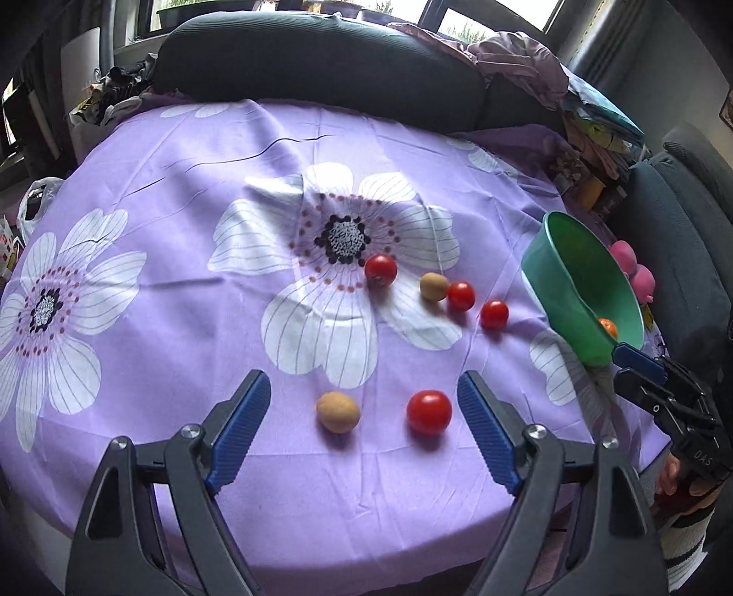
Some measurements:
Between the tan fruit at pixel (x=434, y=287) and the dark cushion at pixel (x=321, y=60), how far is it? It comes to 50.6 centimetres.
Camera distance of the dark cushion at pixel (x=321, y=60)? 39.5 centimetres or so.
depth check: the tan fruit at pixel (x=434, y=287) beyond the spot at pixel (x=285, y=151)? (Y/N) N
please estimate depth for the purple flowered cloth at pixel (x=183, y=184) Depth: 23.4 centimetres.
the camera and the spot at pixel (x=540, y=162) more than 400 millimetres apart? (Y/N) Y
